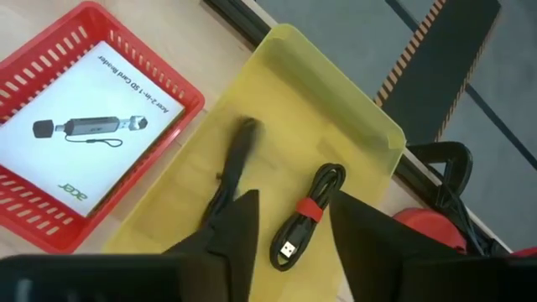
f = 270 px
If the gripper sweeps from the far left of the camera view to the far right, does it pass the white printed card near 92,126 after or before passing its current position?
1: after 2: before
2
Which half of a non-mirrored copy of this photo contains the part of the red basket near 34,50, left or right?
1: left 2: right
1
